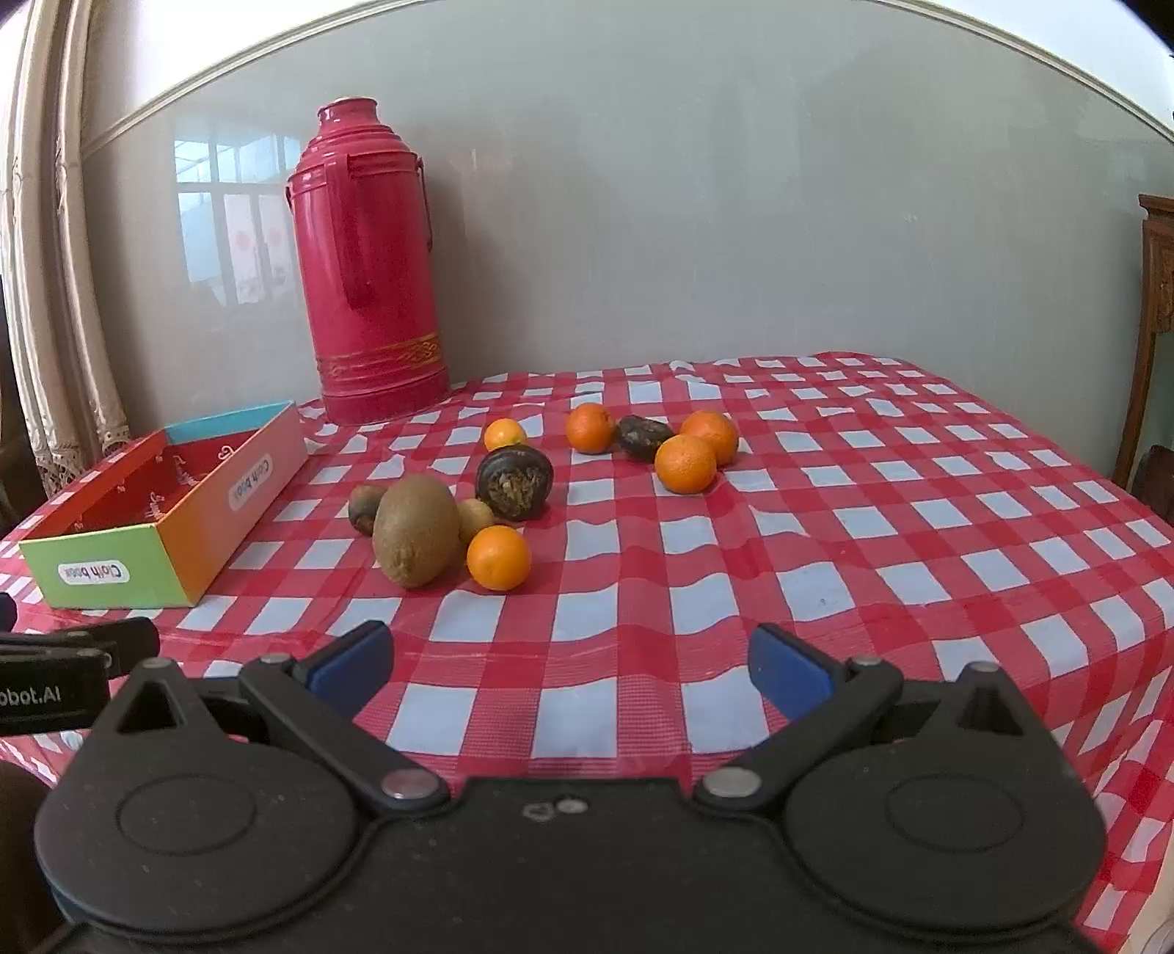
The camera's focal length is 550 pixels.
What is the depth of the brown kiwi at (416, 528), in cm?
28.5
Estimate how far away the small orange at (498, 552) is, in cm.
26.7
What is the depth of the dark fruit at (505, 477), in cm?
33.4
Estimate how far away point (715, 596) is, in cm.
24.3
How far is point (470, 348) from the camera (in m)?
0.67
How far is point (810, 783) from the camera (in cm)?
5.4
